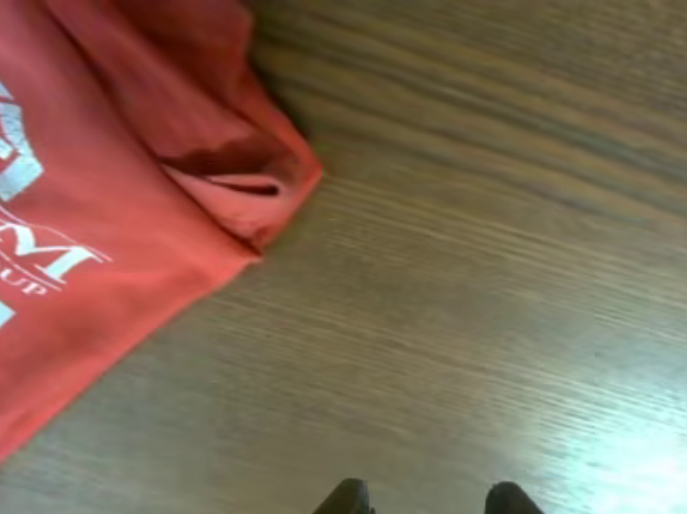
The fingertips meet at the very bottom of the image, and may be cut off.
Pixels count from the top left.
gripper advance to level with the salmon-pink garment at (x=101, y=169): 9.0cm
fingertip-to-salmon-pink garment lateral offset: 9.5cm left
